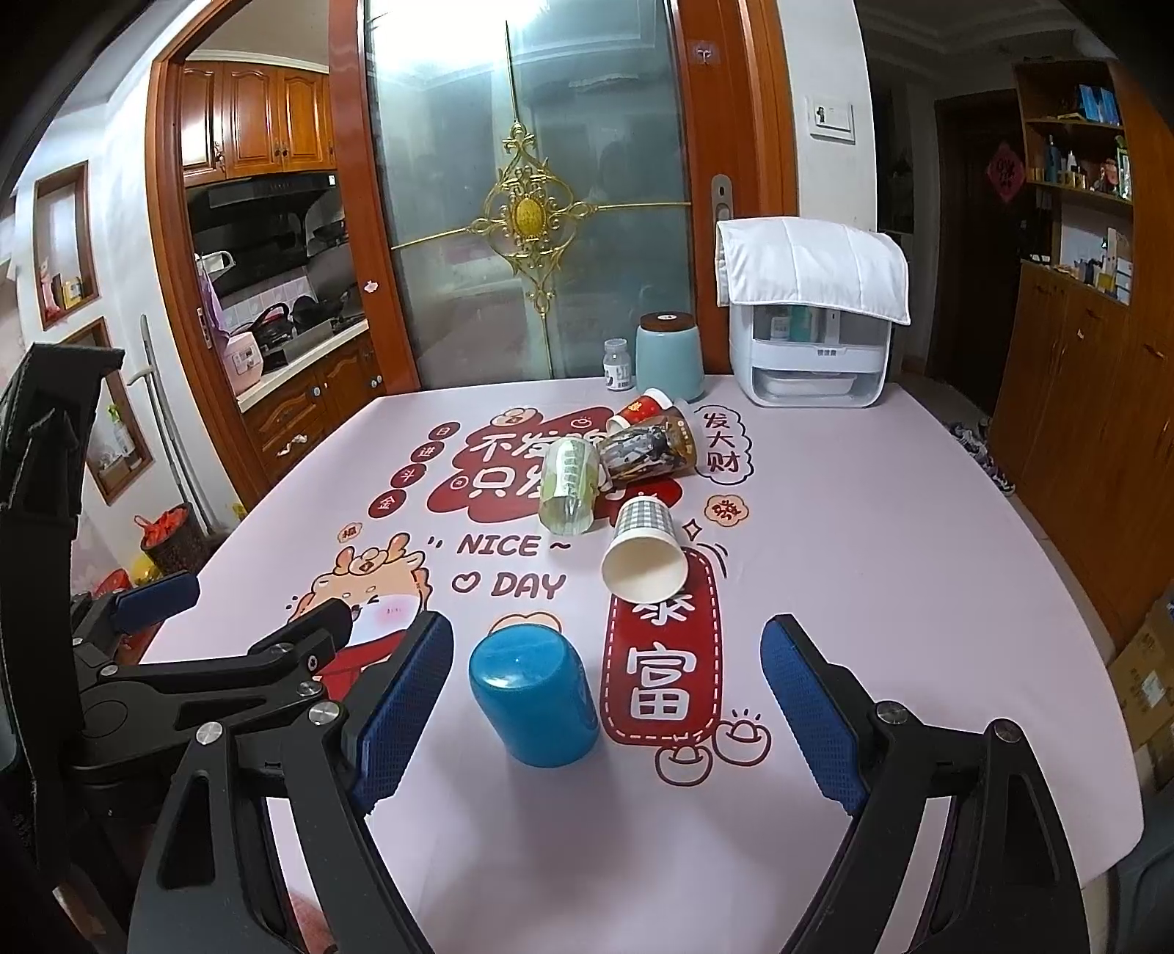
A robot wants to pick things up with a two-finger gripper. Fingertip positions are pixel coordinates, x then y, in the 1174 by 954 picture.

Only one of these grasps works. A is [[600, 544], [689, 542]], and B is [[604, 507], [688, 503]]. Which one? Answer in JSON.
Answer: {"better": "A", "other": "misses"}

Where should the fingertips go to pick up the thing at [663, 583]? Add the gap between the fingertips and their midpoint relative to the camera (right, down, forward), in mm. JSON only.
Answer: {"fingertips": [[605, 539], [683, 536]], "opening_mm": 72, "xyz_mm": [33, 30, 408]}

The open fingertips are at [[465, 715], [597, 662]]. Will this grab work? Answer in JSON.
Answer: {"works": true}

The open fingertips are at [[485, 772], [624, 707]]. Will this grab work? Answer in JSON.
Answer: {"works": false, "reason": "misses"}

